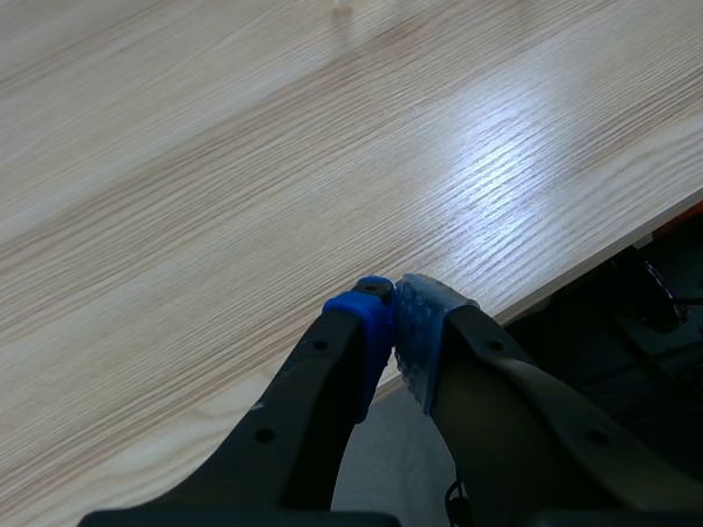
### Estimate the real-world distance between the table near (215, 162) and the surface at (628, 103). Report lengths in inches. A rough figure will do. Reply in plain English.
The estimated distance from the surface at (628, 103) to the table near (215, 162) is 9 inches.

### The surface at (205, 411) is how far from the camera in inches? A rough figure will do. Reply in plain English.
From the viewpoint of this photo, the surface at (205, 411) is 8 inches away.

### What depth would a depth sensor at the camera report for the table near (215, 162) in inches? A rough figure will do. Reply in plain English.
The table near (215, 162) has a depth from the camera of 11 inches.

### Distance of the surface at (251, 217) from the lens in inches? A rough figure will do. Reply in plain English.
Along the camera's viewing axis, the surface at (251, 217) is 10 inches out.

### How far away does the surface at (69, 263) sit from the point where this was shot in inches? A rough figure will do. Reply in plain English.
The distance between the lens and the surface at (69, 263) is 11 inches.

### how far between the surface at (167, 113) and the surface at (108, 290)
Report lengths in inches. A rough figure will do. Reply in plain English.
Straight-line distance, the surface at (167, 113) to the surface at (108, 290): 5 inches.

